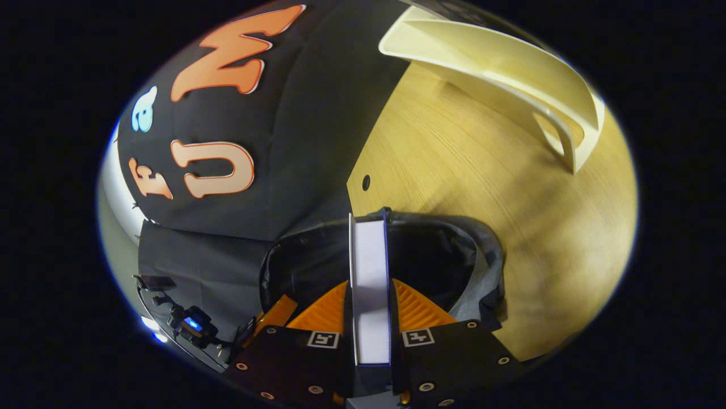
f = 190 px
| lens-to-spot at (338, 176) distance | 0.747 m |
| the spot at (340, 318) vs the spot at (227, 124) nearer | The spot at (340, 318) |
| farther object (the spot at (416, 158) | the spot at (257, 190)) | The spot at (257, 190) |
| depth of the spot at (297, 204) | 0.802 m |
| Euclidean distance the spot at (227, 124) to the spot at (297, 204) | 0.516 m |
